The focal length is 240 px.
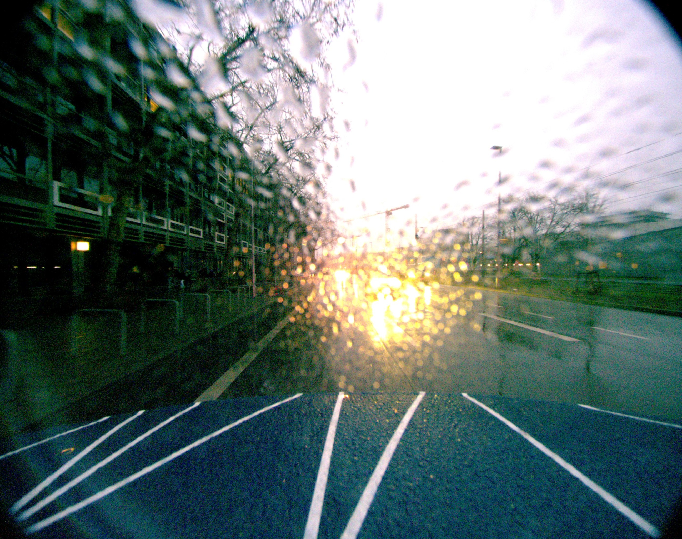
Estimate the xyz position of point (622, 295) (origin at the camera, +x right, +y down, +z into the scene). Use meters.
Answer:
(12.57, 1.06, 10.76)

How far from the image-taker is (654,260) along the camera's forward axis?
31.6 m

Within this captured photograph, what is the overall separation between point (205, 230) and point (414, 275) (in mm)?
22157

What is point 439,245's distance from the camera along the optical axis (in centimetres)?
7489

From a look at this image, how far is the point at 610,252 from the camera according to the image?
36943 millimetres

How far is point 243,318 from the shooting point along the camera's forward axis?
859 cm

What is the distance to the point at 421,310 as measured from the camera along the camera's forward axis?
9.11 meters

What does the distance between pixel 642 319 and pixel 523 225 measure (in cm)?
5709

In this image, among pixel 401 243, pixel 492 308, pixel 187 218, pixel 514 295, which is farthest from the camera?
pixel 401 243

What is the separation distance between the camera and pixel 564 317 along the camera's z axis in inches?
287

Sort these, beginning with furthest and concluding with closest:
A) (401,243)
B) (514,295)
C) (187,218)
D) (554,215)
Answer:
(554,215)
(401,243)
(187,218)
(514,295)

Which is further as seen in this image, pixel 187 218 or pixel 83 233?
pixel 187 218

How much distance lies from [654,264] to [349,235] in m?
49.4

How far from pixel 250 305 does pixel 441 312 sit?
27.5 feet

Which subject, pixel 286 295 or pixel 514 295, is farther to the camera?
pixel 286 295

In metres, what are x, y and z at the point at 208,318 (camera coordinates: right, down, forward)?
(-4.13, 1.43, 7.37)

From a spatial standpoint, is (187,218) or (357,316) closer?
(357,316)

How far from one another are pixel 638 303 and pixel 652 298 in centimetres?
248

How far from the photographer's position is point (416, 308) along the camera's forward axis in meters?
9.47

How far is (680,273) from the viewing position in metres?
29.1

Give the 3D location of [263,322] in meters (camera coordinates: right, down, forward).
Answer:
(-2.62, 1.67, 7.95)

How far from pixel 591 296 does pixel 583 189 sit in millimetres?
4701

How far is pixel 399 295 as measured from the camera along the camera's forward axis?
13.9 m
